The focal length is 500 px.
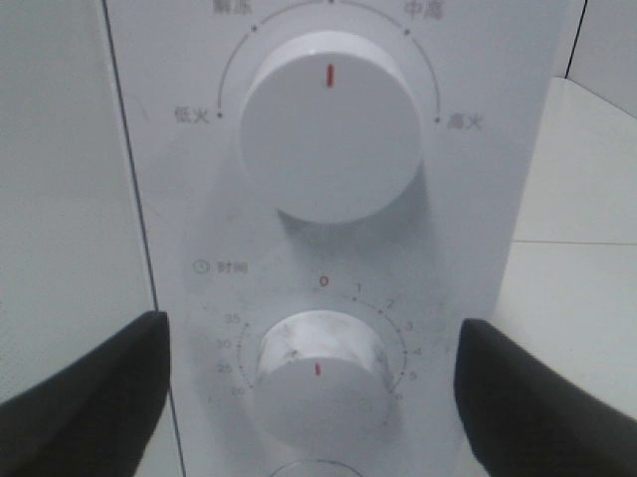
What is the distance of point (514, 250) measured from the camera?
399mm

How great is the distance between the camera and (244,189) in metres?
0.121

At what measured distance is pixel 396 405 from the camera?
15.4 centimetres

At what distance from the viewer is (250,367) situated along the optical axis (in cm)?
14.8

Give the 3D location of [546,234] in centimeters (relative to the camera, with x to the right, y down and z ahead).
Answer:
(19.3, 1.2, 42.3)

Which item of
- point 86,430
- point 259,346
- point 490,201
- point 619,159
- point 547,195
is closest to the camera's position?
point 86,430

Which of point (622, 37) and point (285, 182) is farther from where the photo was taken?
point (622, 37)

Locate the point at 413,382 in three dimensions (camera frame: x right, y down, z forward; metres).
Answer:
(0.028, 0.048, 0.149)

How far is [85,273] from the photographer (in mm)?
135

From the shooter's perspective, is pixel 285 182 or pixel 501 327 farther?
pixel 501 327

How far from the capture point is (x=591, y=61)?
2.689ft

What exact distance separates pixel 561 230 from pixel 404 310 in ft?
1.140

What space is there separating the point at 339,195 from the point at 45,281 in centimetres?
8.8

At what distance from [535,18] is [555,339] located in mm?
258

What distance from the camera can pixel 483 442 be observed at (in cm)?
10.6

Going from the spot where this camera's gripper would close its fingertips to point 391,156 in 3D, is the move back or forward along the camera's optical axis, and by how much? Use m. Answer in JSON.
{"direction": "back", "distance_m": 0.022}

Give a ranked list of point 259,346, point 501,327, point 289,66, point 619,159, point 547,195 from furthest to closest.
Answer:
point 619,159, point 547,195, point 501,327, point 259,346, point 289,66

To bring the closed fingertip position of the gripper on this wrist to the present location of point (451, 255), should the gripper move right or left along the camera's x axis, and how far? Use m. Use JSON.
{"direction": "right", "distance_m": 0.034}

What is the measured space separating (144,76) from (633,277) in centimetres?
38.2

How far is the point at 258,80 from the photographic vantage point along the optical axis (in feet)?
0.307

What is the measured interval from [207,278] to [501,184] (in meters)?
0.079

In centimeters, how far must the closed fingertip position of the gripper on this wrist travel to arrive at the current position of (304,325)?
1.4

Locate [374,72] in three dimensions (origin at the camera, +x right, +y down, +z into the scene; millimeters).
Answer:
(10, -27, 92)

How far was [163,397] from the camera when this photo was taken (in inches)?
4.27

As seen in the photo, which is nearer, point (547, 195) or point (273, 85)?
point (273, 85)

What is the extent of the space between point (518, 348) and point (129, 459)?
0.080 metres

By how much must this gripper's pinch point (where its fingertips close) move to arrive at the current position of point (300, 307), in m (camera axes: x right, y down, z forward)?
(-0.005, -0.007, 0.017)
